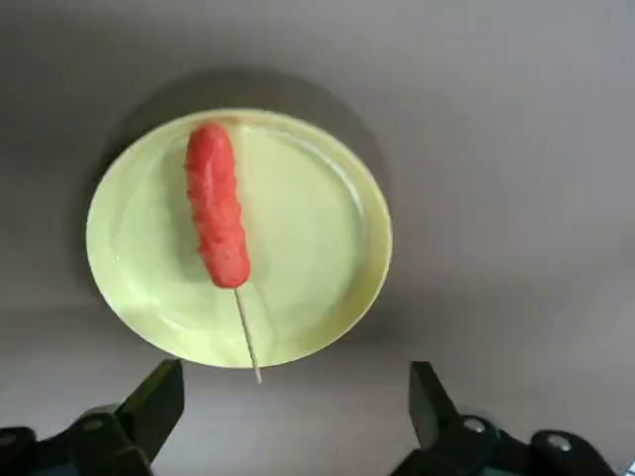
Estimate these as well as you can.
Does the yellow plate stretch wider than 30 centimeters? no
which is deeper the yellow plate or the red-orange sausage the yellow plate
